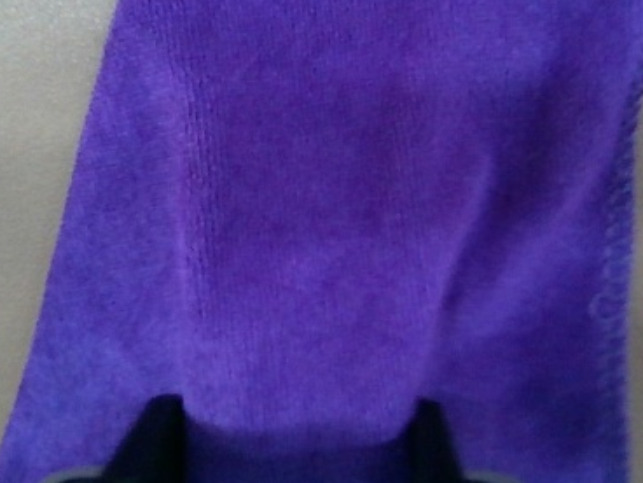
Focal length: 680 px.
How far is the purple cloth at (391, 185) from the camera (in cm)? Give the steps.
Physical size ≈ 11.8 cm
Edge pixels: (77, 161), (631, 204)
Size in the image = √((631 - 77)² + (204 - 161)²) = 556 px
Depth = focal length × physical size / size in the image = 680 × 11.8 / 556 = 14.4 cm
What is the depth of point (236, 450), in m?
0.136
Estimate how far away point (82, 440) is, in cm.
15.2
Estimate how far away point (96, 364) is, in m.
0.150
